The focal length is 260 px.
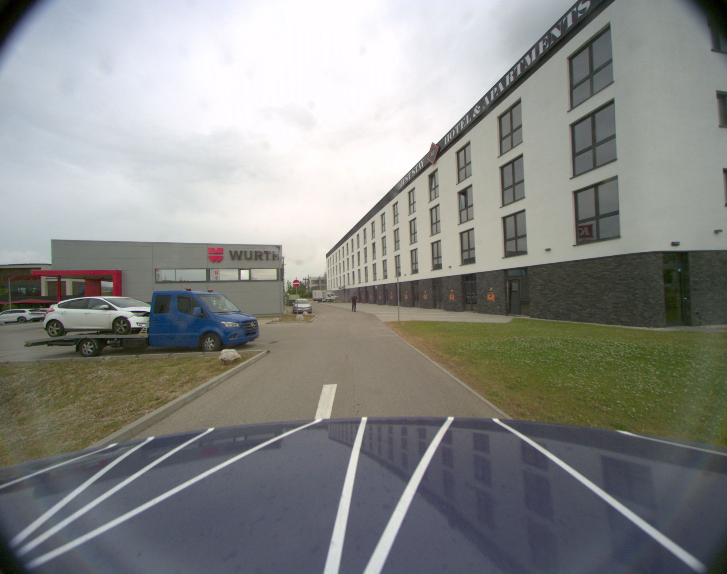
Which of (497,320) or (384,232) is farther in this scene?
(384,232)

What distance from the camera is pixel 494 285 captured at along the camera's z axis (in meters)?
16.6

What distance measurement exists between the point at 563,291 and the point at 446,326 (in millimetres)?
5815

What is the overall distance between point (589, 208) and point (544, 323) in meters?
5.65

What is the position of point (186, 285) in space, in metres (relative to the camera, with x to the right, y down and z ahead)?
(-15.23, -0.34, 21.77)

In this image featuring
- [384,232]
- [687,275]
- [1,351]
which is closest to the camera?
[687,275]

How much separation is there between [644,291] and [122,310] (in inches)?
758

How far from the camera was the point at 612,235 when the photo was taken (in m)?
10.9

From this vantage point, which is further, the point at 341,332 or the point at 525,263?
the point at 525,263

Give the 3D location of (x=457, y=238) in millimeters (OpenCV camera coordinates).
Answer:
(7215, -4057, 19983)

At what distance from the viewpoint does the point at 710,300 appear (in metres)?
9.86

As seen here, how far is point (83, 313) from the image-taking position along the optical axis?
917cm

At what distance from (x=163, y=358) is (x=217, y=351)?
1.98 metres

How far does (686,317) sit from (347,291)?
4914 centimetres

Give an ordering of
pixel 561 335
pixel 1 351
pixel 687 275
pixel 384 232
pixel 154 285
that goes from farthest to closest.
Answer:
pixel 384 232 > pixel 154 285 > pixel 1 351 > pixel 687 275 > pixel 561 335

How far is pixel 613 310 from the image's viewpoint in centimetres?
1057

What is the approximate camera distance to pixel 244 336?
8965 millimetres

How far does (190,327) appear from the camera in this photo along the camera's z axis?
866 cm

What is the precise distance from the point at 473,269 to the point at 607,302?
27.1 feet

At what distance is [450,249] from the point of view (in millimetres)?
20768

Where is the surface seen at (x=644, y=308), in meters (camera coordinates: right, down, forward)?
(10.62, 0.71, 9.71)

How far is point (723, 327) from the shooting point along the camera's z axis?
9.80 m

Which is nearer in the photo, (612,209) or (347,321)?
(612,209)
